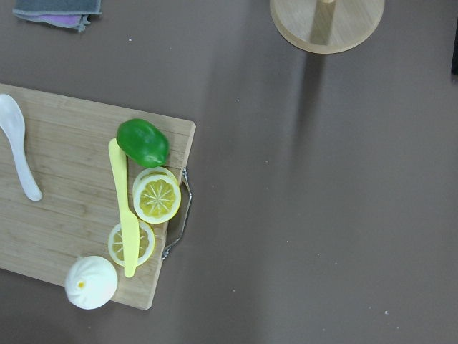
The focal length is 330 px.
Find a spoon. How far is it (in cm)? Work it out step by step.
Position in the image: (11, 118)
Edges: (5, 94), (30, 198)
Span in the image = √((30 - 5)² + (198 - 94)²) = 107 px
Real span ≈ 14.4 cm
Distance from the camera = focal length · real span / span in the image = 330 · 14.4 / 107 = 44.4 cm
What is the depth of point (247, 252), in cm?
40.5
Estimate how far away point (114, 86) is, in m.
0.462
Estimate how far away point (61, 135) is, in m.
0.442
